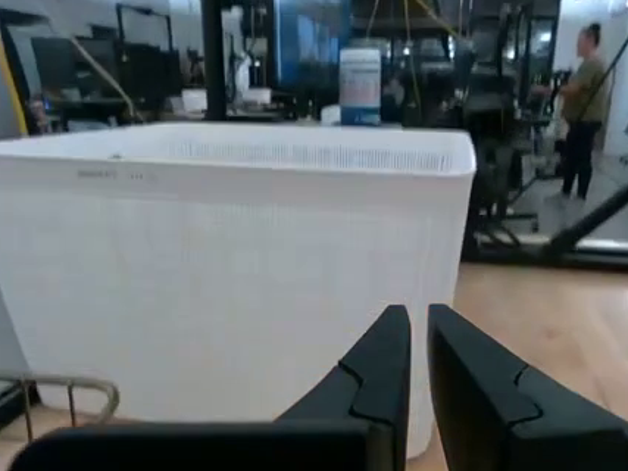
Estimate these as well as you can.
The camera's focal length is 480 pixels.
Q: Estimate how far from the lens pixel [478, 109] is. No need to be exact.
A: 22 inches.
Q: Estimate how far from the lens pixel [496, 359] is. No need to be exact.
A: 3 inches.
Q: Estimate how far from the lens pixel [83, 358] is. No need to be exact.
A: 16 inches.
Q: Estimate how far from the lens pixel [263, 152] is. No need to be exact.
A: 24 inches.
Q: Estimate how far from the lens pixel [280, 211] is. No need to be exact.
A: 12 inches.
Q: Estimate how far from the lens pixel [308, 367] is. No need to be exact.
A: 14 inches.
